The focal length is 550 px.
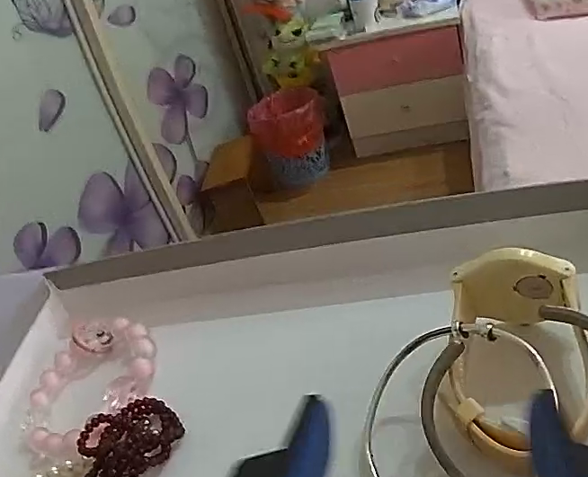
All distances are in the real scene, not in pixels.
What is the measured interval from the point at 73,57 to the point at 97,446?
4.291 feet

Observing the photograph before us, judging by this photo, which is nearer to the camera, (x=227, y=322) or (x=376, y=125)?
(x=227, y=322)

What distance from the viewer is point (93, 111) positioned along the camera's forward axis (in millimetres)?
1362

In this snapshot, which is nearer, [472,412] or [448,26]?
[472,412]

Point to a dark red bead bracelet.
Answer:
(127, 457)

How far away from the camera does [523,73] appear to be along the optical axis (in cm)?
111.8

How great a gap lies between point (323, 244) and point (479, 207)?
0.246ft

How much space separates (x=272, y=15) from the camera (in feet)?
6.192

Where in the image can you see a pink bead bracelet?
(91, 376)

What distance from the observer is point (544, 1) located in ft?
4.409

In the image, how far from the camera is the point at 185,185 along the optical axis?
5.634 ft

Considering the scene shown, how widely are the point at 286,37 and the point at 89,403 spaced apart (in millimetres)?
1819

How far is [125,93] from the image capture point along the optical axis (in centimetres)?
143.7

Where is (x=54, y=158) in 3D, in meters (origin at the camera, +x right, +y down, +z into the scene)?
(-0.578, -0.189, 1.225)

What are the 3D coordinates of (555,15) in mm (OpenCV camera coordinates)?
(698, -645, 1347)

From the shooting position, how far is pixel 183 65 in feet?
5.773

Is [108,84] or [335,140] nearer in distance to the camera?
[108,84]

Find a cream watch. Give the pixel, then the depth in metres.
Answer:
(522, 295), 0.180 metres

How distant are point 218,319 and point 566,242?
17.0 centimetres

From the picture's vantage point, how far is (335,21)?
1794mm

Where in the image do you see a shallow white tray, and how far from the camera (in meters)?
[10,349], 0.281 meters
